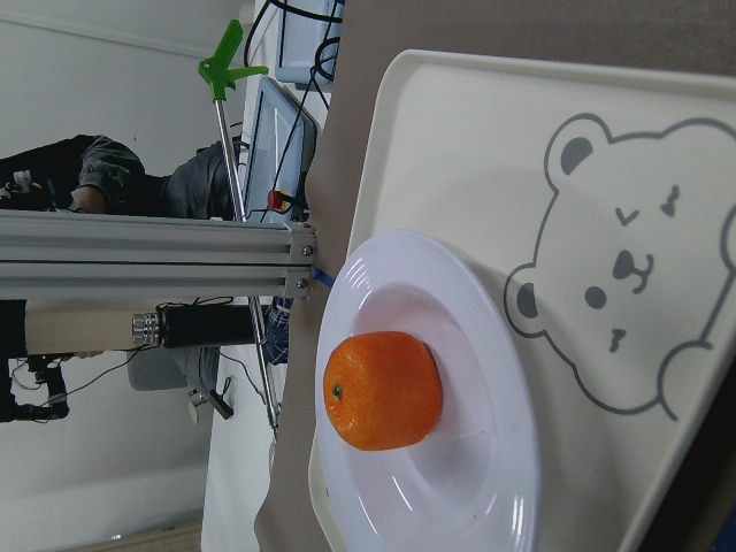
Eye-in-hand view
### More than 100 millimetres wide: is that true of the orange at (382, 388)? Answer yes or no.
No.

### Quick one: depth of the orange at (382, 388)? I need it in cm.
28.9 centimetres.

